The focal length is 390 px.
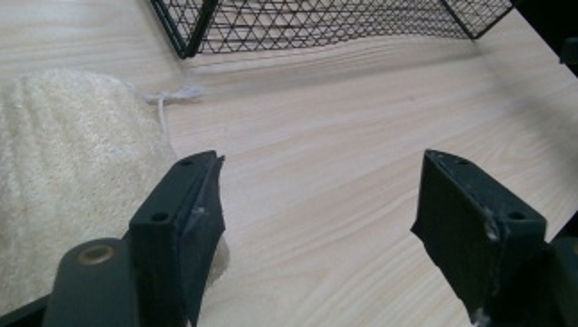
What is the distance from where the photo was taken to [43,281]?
0.311ft

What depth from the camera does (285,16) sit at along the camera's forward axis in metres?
0.293

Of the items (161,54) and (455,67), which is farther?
(455,67)

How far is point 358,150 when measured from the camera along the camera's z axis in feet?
0.837

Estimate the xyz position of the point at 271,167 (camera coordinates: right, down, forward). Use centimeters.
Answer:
(-1.0, 0.2, 21.4)

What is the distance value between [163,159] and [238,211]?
0.232 feet

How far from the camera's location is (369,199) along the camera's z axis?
0.238 metres

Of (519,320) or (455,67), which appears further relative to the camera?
(455,67)

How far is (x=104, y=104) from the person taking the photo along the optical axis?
0.122 m

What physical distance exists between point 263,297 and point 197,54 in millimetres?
144

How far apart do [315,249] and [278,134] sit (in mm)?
70

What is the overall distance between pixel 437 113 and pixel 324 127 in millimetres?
128

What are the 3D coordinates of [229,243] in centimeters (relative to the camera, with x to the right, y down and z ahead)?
(-2.7, 3.7, 18.0)

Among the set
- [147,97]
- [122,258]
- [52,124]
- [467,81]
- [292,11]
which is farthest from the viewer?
[467,81]

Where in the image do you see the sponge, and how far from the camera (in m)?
[51,177], 0.105 m

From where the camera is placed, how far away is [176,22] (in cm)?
23.0

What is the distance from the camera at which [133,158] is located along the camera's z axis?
119 millimetres

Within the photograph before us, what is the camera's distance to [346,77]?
0.290 m
